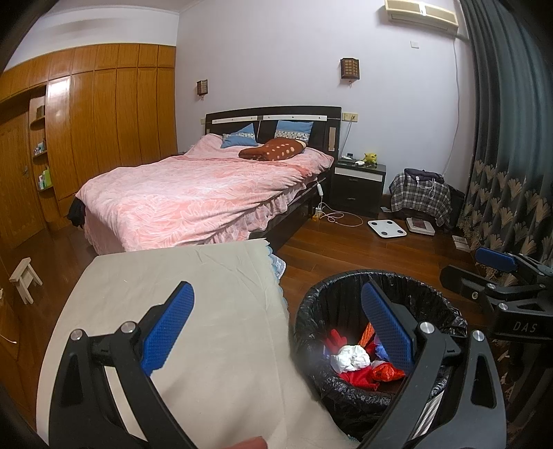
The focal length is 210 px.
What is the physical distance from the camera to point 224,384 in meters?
0.246

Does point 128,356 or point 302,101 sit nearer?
point 128,356

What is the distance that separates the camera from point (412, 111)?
158.2 cm

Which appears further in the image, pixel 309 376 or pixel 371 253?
pixel 371 253

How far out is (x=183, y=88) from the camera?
9.149ft

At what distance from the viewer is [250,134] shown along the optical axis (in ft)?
7.881

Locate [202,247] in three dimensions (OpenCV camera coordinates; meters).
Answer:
(-0.215, 0.058, 0.581)

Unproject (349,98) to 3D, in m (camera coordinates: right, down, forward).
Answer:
(0.757, -1.347, 1.854)

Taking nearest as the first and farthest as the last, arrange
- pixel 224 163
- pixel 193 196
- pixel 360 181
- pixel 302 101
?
pixel 193 196 < pixel 224 163 < pixel 360 181 < pixel 302 101

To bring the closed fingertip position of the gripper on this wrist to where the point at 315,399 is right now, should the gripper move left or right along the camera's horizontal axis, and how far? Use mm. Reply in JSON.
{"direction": "right", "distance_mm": 53}

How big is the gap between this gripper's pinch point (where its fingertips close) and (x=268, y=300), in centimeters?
30.4

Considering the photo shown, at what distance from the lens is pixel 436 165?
1673mm

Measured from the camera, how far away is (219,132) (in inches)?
106.60

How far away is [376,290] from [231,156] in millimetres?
2037

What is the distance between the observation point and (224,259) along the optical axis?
21.08 inches

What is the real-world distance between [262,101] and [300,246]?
6.322 ft

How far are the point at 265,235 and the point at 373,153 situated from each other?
1473mm

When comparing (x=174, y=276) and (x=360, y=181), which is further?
(x=360, y=181)

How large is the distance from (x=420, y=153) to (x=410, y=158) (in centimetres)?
13.4

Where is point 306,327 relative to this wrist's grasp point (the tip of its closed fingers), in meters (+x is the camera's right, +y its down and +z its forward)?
(0.046, 0.127, 0.181)

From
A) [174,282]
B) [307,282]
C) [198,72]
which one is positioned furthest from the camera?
[198,72]

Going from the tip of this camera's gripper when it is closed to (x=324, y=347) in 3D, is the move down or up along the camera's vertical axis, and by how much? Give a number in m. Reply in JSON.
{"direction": "down", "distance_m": 0.148}

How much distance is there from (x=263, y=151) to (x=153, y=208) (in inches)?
45.79

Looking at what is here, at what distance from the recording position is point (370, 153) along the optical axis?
6.487 feet

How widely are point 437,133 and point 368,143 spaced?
78.6 cm

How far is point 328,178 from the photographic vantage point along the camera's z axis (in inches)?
78.52

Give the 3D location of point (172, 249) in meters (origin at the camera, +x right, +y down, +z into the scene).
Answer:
(-0.308, 0.065, 0.566)
